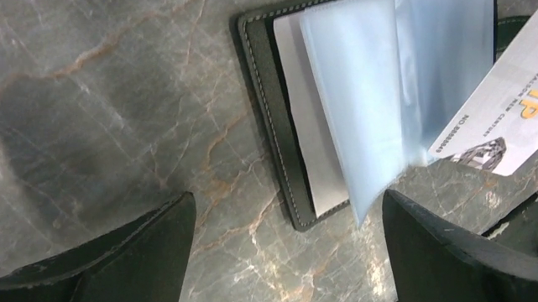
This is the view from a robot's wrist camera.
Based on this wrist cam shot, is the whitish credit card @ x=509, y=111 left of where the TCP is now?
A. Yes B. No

B. No

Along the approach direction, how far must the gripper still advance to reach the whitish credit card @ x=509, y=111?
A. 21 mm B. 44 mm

B. 44 mm

